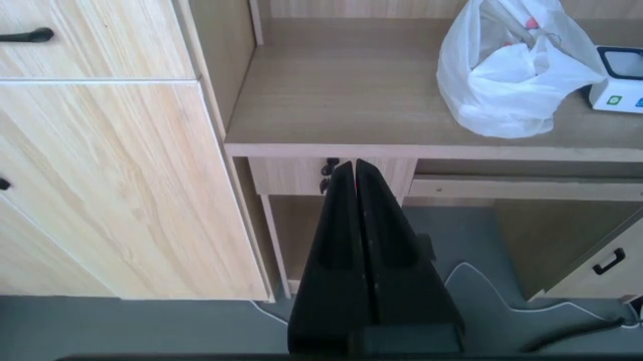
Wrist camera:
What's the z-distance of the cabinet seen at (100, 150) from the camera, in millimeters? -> 496mm.
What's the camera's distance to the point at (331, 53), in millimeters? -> 657mm.
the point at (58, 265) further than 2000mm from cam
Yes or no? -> No.
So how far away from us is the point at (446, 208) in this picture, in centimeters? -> 120.1cm.
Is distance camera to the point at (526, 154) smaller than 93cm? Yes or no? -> Yes.
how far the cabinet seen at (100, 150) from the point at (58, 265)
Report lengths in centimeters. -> 47.3cm.
